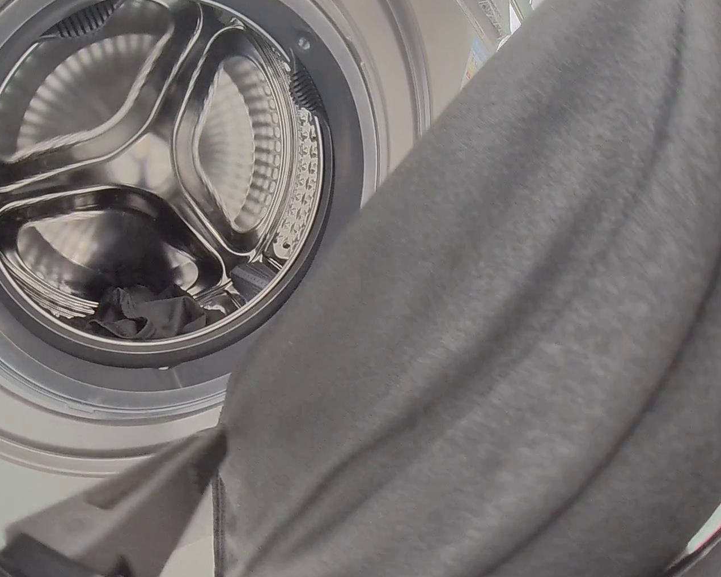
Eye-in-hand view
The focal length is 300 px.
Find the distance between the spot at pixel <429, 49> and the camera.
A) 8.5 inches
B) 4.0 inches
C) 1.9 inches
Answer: A) 8.5 inches
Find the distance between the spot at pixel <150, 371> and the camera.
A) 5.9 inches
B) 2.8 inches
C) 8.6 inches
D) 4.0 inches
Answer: C) 8.6 inches
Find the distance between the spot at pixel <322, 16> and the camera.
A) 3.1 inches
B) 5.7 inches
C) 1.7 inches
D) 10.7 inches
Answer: B) 5.7 inches
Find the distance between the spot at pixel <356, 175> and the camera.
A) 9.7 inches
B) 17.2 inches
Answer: A) 9.7 inches
